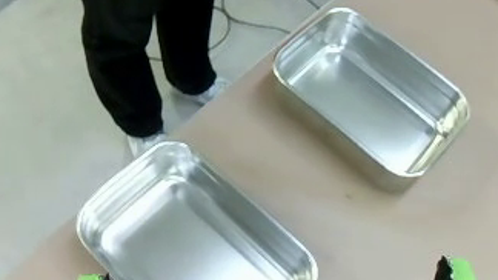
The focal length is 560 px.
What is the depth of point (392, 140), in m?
0.56
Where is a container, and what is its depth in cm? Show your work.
Location: (371, 96)
Edge pixels: (300, 32), (439, 156)
Size in the image = sqrt((439 - 300)**2 + (156 - 32)**2) = 186 px
Physical size ~ 19.0 cm
Distance from the camera = focal length * physical size / size in the image = 560 * 19.0 / 186 = 57.2 cm
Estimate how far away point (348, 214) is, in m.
0.52
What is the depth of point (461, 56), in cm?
62.7
